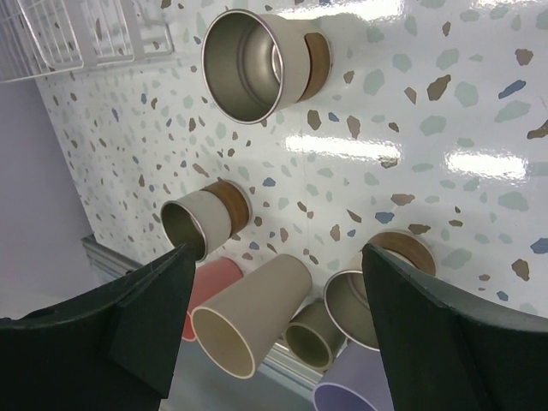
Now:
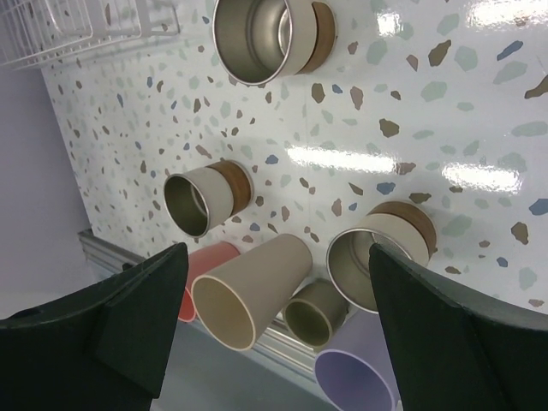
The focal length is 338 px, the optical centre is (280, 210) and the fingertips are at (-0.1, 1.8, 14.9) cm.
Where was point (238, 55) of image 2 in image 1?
[230, 88]
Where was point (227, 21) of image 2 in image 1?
[216, 57]
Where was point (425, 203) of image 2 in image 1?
[425, 234]
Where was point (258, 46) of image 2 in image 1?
[250, 75]
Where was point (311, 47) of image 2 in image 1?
[305, 81]
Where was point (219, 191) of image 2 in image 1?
[216, 215]
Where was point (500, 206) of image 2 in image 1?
[501, 242]
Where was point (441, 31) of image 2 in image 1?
[440, 65]
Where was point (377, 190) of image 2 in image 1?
[375, 219]
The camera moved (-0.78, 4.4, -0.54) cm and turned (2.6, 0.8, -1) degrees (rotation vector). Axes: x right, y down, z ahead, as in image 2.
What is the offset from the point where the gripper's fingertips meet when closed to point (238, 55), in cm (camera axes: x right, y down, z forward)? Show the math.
Match in image 1: (230, 88)
Lens distortion: small
With the camera's turn undone = (230, 88) rotated by (-2.6, -0.8, 1) degrees = (228, 104)
Disparity in y = 104 - 55 = 49 px
Pixels from centre = 104 - 210 = -106 px
Depth = (focal length * move down - pixels from centre * move ahead) / disparity = (338 * 4.4 - (-106) * (-0.54)) / 49 = (1487.2 - 57.24) / 49 = 1429.96 / 49 = 29.2 cm
Right of the camera = (x - centre x) * depth / focal length = (238 - 280) * 29.2 / 338 = -3.6 cm
Down from the camera = (y - centre y) * depth / focal length = (55 - 210) * 29.2 / 338 = -13.4 cm
Offset = (right, down, depth) - fingertips = (-3.6, -13.4, 29.2) - (-0.1, 1.8, 14.9) = (-3.5, -15.2, 14.3) cm
Between the fingers? no
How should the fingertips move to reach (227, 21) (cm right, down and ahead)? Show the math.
Match in image 1: (216, 57)
Lens distortion: small
With the camera's turn undone = (216, 57) rotated by (-2.6, -0.8, 1) degrees = (215, 74)
Disparity in y = 74 - 21 = 53 px
Pixels from centre = 74 - 210 = -136 px
Depth = (focal length * move down - pixels from centre * move ahead) / disparity = (338 * 4.4 - (-136) * (-0.54)) / 53 = (1487.2 - 73.44) / 53 = 1413.76 / 53 = 26.7 cm
Right of the camera: about -4.3 cm
Down from the camera: about -15.1 cm
Offset = (right, down, depth) - fingertips = (-4.3, -15.1, 26.7) - (-0.1, 1.8, 14.9) = (-4.2, -16.9, 11.8) cm
Between the fingers? no
